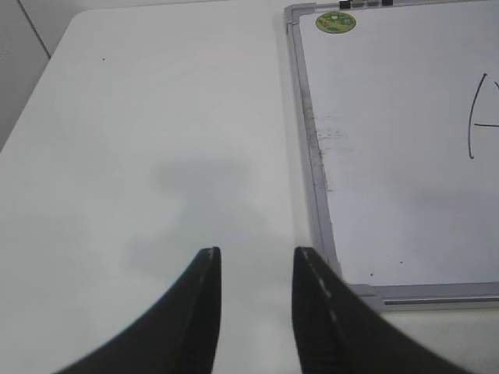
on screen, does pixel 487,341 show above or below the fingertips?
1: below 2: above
1
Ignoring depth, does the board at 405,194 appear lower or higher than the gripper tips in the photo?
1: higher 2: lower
1
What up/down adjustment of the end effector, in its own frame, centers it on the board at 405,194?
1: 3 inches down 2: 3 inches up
1
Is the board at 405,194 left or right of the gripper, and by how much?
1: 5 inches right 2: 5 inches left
1
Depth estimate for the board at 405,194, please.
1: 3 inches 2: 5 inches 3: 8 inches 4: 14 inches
4
